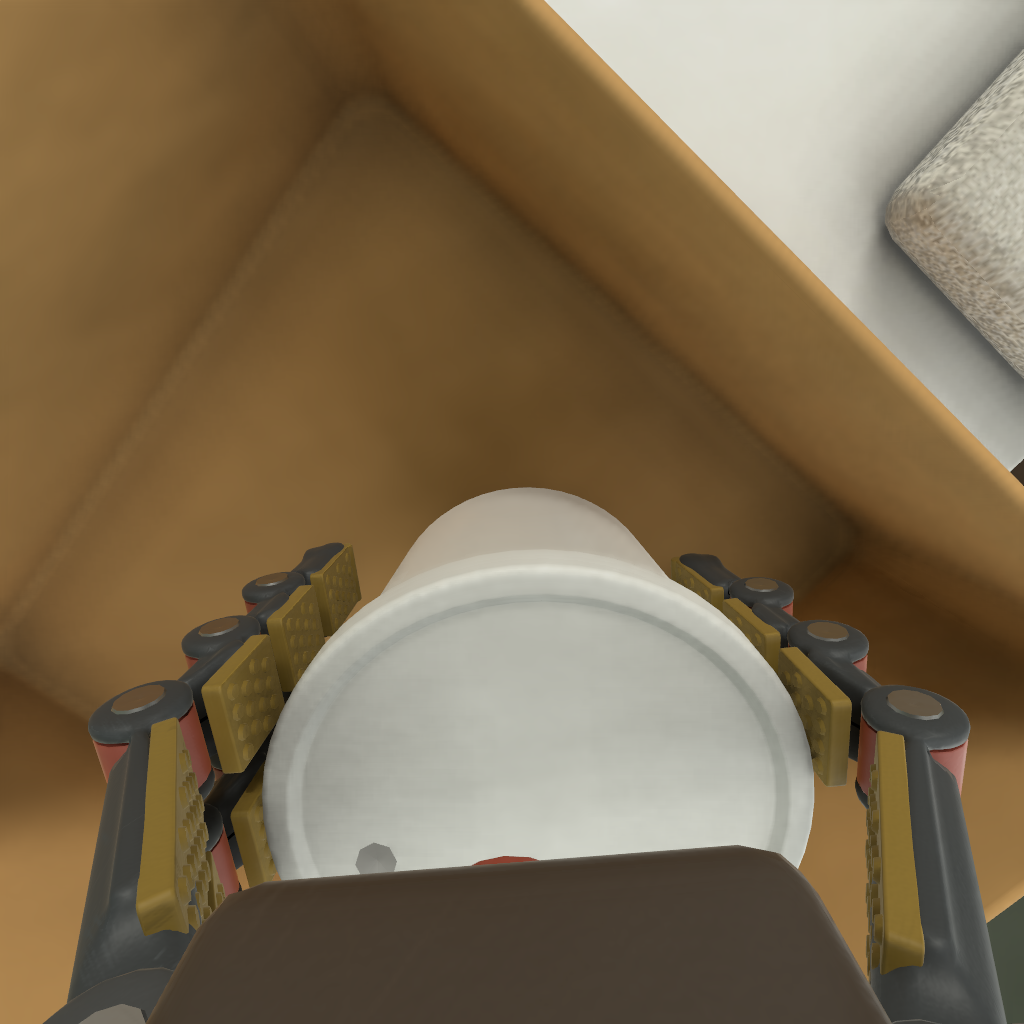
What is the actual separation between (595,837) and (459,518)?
84 millimetres

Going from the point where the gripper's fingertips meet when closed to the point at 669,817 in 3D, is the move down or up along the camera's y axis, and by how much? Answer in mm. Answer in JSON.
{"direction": "down", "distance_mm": 29}

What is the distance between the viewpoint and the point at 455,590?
96mm

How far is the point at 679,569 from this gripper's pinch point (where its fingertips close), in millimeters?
47

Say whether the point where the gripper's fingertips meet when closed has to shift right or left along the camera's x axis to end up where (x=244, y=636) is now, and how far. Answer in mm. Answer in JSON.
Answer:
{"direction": "left", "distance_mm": 58}

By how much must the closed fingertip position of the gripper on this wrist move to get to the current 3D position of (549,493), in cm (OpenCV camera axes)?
(0.8, -3.5, 0.9)

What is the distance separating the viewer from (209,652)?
11.3cm

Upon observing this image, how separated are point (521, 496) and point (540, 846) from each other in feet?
0.294

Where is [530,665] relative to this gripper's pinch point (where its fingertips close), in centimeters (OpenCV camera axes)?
(0.0, -0.2, -6.4)

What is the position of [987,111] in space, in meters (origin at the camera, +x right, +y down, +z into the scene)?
(0.170, -0.143, 0.206)

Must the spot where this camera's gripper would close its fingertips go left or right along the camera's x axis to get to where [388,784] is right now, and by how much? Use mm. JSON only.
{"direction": "left", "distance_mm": 27}

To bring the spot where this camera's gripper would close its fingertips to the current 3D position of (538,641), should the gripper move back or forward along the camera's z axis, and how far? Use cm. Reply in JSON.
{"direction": "back", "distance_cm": 6.6}

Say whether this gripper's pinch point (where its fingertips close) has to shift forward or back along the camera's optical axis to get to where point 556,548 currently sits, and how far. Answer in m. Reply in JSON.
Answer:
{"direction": "back", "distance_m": 0.048}

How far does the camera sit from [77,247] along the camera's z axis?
0.158 meters

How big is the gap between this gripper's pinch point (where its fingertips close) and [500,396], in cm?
12.1

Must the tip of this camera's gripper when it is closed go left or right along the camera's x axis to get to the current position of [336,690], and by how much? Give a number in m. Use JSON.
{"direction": "left", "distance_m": 0.035}

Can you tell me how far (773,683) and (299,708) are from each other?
0.083 m

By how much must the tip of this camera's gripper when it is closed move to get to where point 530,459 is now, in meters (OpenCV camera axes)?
(0.005, -0.053, 0.098)

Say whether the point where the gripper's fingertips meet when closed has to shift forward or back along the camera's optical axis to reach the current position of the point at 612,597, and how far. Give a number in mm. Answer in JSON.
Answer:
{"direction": "back", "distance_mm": 70}

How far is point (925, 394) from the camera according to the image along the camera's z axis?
11.4cm
